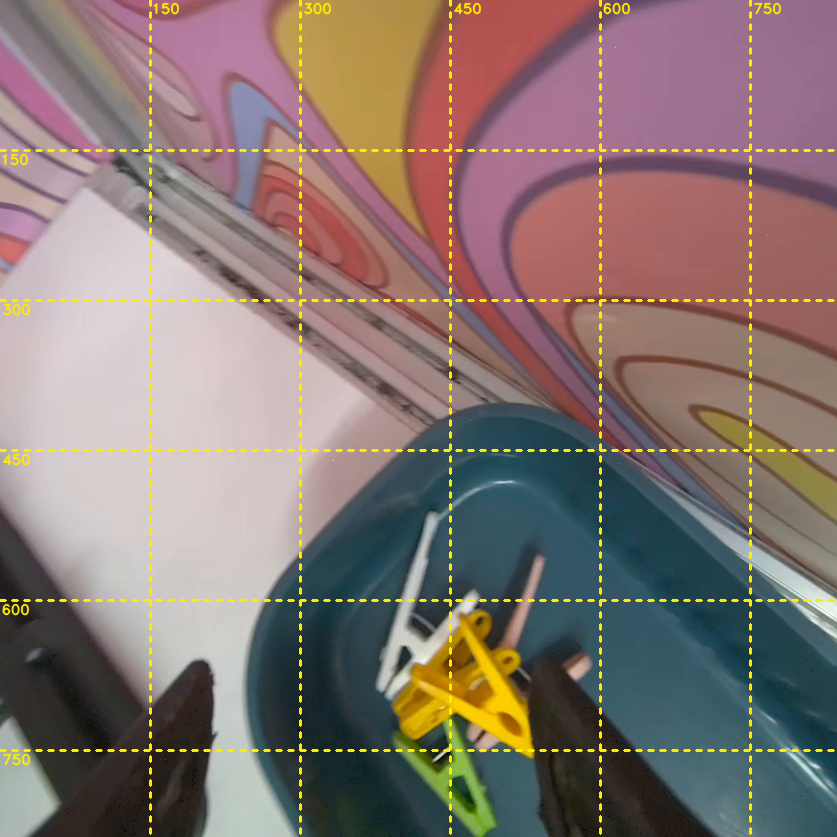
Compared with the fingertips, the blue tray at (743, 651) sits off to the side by 13.4 cm to the right.
